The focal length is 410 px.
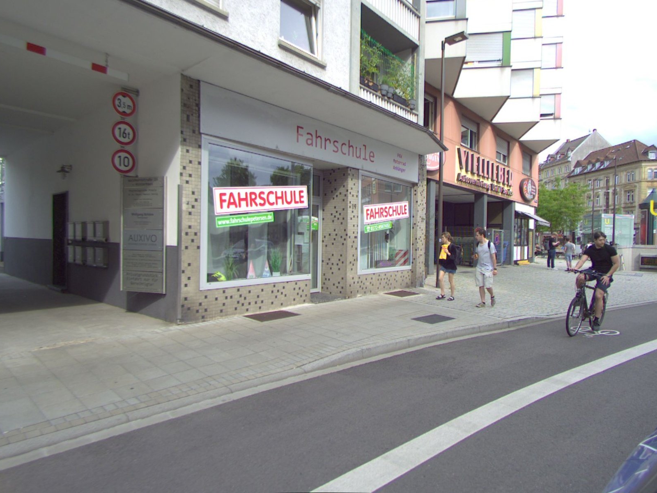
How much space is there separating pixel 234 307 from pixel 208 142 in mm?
2690

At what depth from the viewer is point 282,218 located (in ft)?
29.7

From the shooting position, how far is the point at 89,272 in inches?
344

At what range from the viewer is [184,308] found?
632 cm

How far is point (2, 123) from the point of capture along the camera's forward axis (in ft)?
31.3

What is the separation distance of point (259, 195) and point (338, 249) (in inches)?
109

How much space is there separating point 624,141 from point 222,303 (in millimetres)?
95592

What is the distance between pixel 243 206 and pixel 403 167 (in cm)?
546

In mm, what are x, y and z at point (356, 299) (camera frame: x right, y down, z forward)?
(636, 1147, 9226)

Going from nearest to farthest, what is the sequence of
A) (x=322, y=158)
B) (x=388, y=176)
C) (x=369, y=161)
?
1. (x=322, y=158)
2. (x=369, y=161)
3. (x=388, y=176)

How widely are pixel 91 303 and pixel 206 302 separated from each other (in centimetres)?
302

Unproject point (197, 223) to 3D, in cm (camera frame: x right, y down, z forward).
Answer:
(-208, -35, 647)

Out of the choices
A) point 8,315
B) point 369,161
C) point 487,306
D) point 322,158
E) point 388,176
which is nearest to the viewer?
point 8,315

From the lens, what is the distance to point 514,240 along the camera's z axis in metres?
23.1

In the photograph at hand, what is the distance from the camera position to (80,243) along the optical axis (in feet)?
29.7

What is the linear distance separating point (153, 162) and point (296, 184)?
8.88 ft

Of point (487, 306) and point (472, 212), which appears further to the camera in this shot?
point (472, 212)

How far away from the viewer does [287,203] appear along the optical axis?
8075mm

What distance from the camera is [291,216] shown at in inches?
360

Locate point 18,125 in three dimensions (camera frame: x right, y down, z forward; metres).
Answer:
(-7.49, -2.81, 9.77)

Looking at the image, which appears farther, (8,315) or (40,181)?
(40,181)

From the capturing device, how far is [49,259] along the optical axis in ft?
34.7

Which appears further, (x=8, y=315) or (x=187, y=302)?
(x=8, y=315)
